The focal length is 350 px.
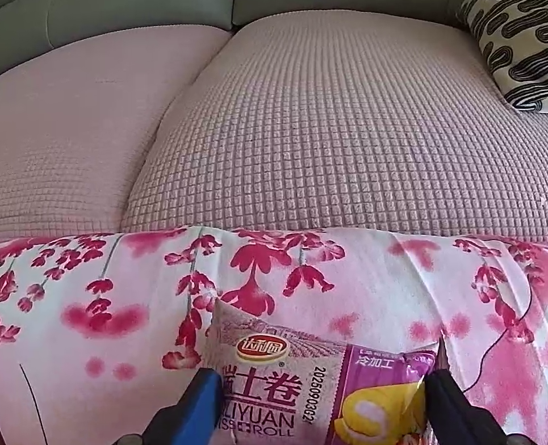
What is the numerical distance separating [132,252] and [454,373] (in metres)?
0.179

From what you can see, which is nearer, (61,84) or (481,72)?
(481,72)

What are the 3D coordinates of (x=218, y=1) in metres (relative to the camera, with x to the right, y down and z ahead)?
(-0.124, -0.448, 0.595)

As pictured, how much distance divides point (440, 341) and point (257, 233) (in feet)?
0.371

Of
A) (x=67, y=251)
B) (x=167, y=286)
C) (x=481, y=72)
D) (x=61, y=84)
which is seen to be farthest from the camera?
(x=61, y=84)

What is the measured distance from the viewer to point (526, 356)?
12.7cm

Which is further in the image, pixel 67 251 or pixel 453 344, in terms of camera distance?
pixel 67 251

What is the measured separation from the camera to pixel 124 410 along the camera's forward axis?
0.123 m

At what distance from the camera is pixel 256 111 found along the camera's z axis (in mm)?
281

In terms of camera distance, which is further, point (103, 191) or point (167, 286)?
point (103, 191)

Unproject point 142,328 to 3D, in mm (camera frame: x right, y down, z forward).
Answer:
(-63, 48, 152)

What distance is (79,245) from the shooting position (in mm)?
198

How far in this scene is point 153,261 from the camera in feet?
0.598

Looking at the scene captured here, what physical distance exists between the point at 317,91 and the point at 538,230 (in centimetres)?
21.2

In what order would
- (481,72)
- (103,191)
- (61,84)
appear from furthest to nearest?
(61,84) → (481,72) → (103,191)

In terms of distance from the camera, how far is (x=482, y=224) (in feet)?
0.663

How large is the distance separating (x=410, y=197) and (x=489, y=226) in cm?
5.9

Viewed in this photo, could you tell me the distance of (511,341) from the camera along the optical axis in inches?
5.24

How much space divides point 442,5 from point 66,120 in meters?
0.648

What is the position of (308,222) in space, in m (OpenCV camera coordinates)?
(0.020, 0.000, 0.209)

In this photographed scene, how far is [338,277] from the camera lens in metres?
0.165

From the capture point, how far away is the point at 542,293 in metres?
0.148

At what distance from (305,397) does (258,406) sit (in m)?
0.016
